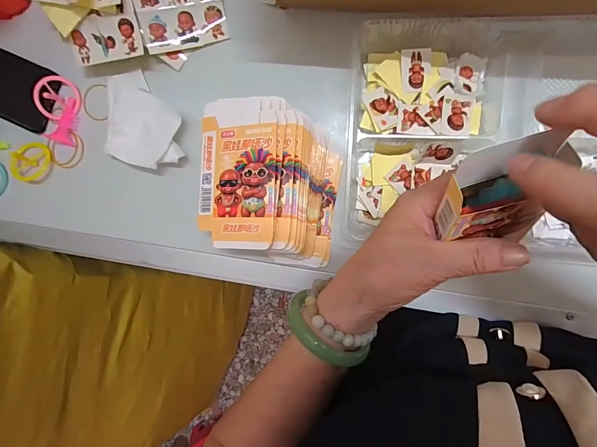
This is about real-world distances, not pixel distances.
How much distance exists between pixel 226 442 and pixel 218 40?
1.346 feet

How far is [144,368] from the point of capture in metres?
0.67

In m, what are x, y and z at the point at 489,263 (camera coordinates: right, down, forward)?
(0.116, 0.024, 0.203)

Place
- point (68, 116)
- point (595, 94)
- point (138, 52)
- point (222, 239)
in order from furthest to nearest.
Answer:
point (68, 116)
point (138, 52)
point (222, 239)
point (595, 94)

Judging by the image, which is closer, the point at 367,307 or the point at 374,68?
the point at 367,307

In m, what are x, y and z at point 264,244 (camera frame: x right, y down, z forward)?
(-0.031, 0.019, 0.301)

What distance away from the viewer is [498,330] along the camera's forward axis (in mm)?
313

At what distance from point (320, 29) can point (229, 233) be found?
0.803 feet

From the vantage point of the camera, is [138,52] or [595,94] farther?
[138,52]

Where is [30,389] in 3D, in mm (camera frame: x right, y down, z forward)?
(-358, 222, 443)

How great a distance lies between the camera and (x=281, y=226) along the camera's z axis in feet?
1.01

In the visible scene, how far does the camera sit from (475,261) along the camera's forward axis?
20.3 centimetres

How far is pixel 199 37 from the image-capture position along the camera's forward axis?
0.37m

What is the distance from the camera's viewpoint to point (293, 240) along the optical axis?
1.011 feet

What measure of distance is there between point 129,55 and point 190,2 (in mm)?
86

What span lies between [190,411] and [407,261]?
877 millimetres

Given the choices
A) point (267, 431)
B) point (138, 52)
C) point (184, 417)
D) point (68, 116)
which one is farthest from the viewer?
point (184, 417)

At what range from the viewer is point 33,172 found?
41.0cm

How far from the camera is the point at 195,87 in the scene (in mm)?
376

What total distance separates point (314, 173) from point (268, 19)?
0.18 metres

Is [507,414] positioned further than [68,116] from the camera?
No

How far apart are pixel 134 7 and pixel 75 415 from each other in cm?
60.0

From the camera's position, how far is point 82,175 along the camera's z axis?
1.348 ft
